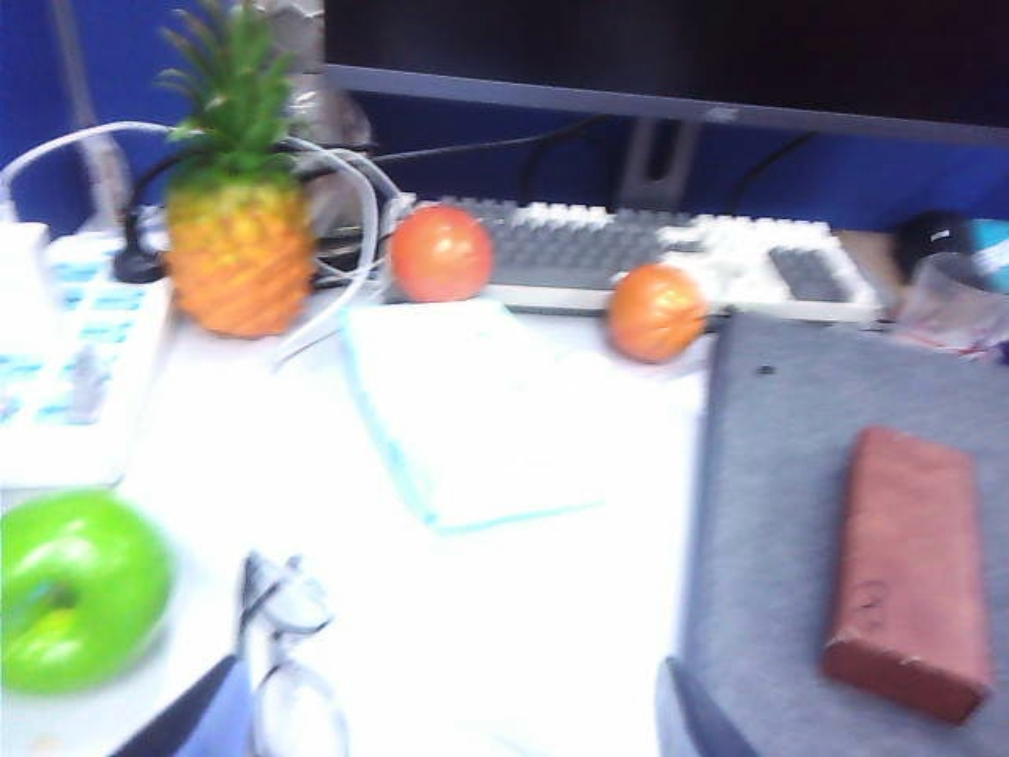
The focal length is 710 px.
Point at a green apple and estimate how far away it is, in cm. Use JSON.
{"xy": [71, 584], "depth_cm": 28.3}
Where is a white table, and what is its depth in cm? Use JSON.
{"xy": [521, 631], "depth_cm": 35.8}
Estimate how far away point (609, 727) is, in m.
0.321
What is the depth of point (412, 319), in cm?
50.7
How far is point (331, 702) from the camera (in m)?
0.317
